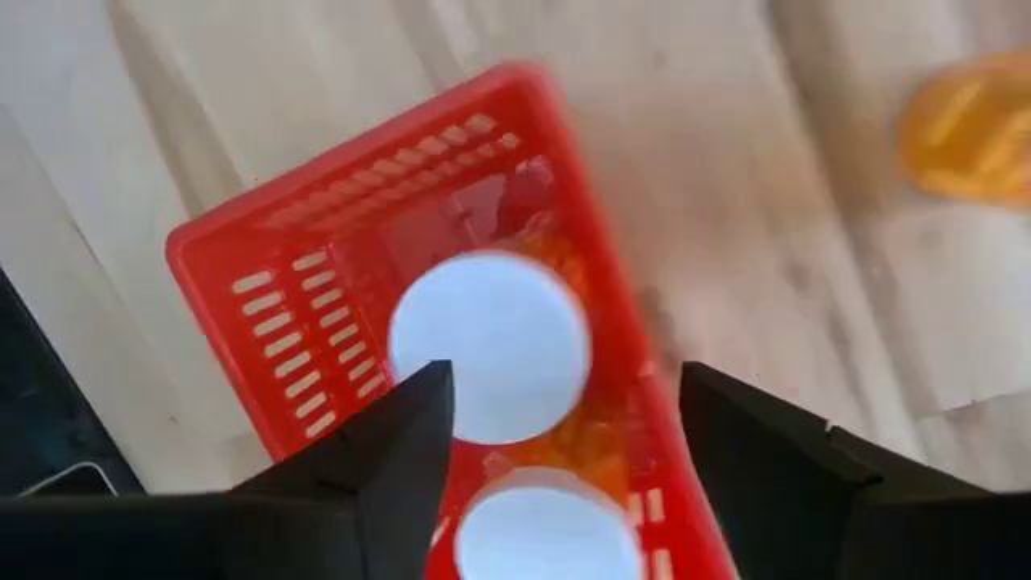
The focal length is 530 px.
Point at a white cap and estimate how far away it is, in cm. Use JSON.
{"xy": [488, 314], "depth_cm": 11.4}
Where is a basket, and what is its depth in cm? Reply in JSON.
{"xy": [298, 260], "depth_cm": 17.7}
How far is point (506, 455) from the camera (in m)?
0.144
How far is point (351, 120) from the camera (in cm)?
18.0
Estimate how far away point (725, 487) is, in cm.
8.7
